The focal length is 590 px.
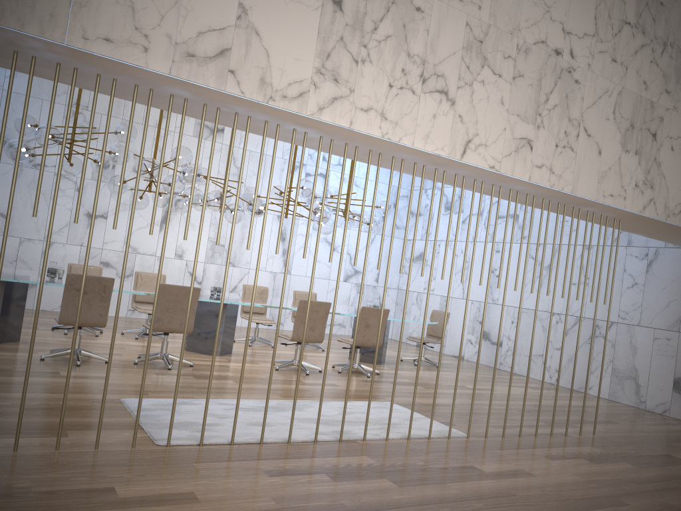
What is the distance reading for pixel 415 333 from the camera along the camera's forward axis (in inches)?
547

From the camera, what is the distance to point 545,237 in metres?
6.08

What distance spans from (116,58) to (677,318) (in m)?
8.46

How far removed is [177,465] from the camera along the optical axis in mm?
3843

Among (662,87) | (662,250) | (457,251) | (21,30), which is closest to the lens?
(21,30)

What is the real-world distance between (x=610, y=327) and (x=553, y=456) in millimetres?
4955

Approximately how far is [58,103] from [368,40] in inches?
321

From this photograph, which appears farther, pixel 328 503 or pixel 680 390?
pixel 680 390

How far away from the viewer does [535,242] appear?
1123 cm

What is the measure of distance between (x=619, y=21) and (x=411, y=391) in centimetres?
492

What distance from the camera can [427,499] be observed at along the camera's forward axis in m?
3.87

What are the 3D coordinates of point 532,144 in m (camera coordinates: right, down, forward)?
(1.80, -1.05, 5.54)

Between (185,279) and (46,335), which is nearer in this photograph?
(46,335)

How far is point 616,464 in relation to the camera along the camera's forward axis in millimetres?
5452

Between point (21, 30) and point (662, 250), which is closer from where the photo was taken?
point (21, 30)

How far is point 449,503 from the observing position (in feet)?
12.6

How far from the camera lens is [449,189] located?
534 inches

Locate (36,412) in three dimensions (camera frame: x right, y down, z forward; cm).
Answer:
(-234, 121, 454)

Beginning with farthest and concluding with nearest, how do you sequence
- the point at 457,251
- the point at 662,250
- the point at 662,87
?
the point at 457,251
the point at 662,250
the point at 662,87

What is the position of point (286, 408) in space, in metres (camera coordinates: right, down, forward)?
(-0.52, 1.49, 5.71)

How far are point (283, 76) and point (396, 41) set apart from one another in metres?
1.06

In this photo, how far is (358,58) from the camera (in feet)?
14.9

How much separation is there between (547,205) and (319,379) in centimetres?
355
